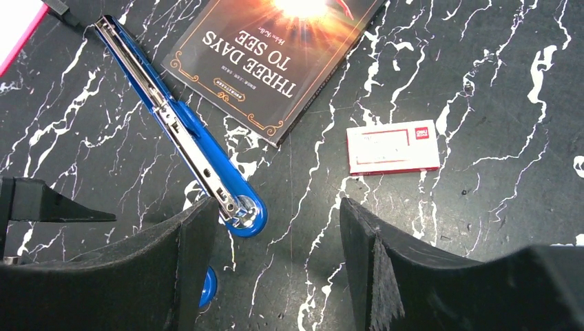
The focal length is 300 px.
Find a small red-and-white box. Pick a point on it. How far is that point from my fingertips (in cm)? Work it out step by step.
Where the fingertips would meet: pixel (276, 204), depth ≈ 14.9 cm
Small red-and-white box: pixel (392, 148), depth ≈ 23.9 cm
Forward = object depth - fingertip depth = 23.9 - 14.9 = 9.0 cm
Right of the fingertips ≈ 8.8 cm
Down from the fingertips ≈ -3.4 cm
Straight-line distance = √(forward² + right² + down²) = √(9.0² + 8.8² + (-3.4)²) = 13.0 cm
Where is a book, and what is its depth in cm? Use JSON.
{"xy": [256, 55], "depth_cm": 28.6}
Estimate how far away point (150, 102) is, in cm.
28.7
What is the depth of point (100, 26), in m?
0.317
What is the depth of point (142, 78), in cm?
29.3
